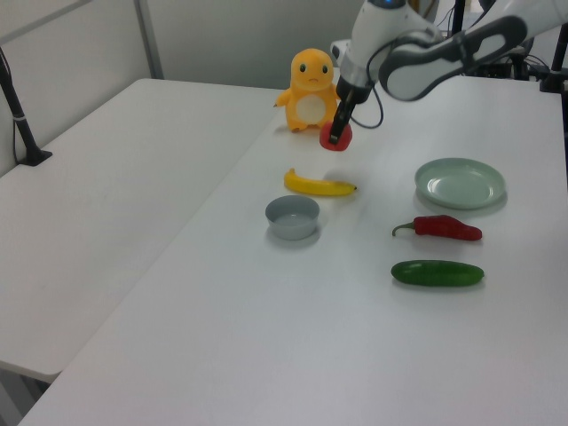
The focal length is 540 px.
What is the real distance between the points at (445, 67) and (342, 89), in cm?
25.9
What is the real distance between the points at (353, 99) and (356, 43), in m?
0.13
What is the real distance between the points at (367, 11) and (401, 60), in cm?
12.3
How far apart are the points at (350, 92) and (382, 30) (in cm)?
16.4
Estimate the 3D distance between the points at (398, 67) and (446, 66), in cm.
8.4
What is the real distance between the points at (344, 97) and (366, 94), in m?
0.04
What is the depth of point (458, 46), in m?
0.92
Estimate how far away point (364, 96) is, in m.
1.16
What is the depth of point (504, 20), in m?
0.88
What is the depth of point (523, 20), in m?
0.88
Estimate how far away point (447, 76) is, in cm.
96.1
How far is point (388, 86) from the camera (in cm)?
99.9
